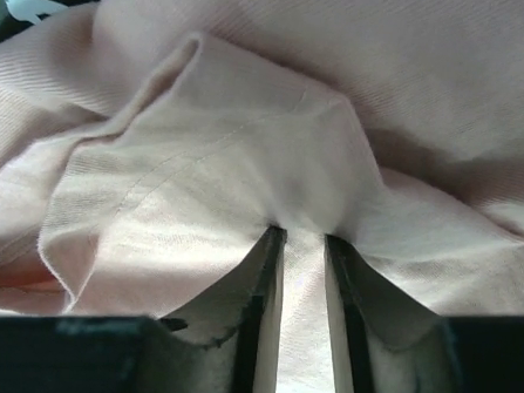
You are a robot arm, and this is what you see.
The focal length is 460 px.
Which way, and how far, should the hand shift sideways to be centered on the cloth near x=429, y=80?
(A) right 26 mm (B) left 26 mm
A
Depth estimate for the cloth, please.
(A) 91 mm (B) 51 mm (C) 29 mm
A
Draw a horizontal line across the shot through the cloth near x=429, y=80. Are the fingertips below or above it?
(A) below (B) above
A
